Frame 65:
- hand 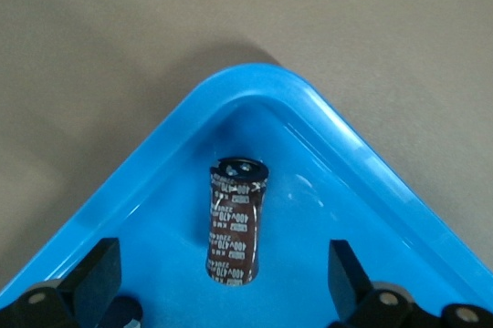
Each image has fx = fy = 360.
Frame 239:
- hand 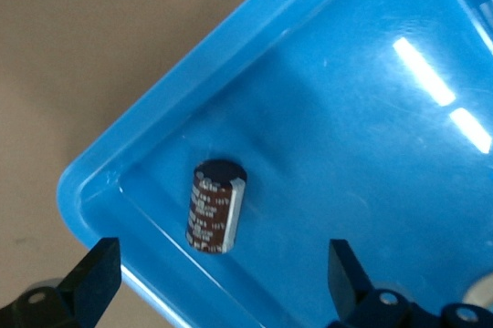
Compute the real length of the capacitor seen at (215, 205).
About 5.3 cm, I think.
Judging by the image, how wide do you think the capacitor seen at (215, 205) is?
Close to 2.7 cm.
